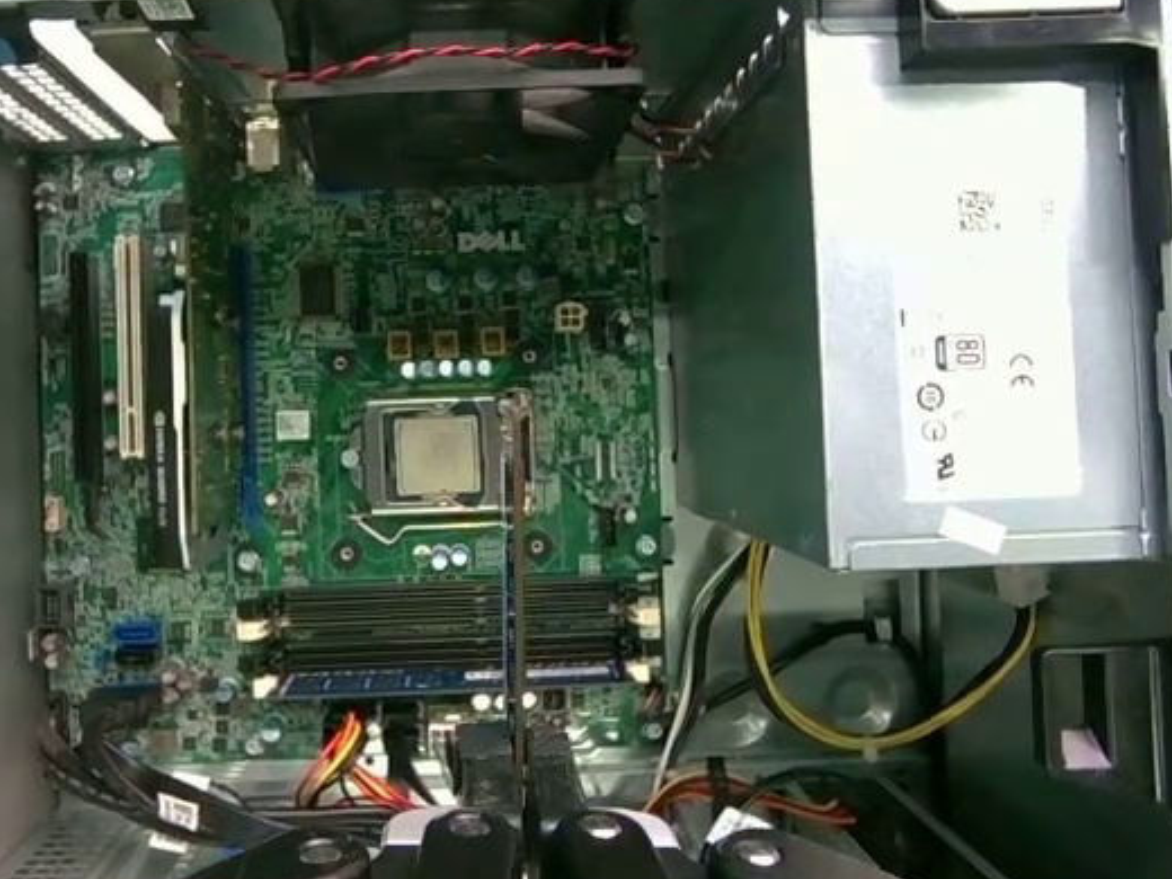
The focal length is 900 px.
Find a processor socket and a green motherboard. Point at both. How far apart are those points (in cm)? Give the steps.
Processor socket: at (429, 449), depth: about 34.8 cm
Green motherboard: at (285, 363), depth: about 35.4 cm
Gap across the image: about 6.6 cm
Depth gap = 35.4 - 34.8 = 0.6 cm
Distance = sqrt(gap across the image^2 + depth gap^2) = sqrt(6.6^2 + 0.6^2) = 6.6 cm
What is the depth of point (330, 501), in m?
0.352
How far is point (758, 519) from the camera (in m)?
0.264
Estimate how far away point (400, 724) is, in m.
0.331
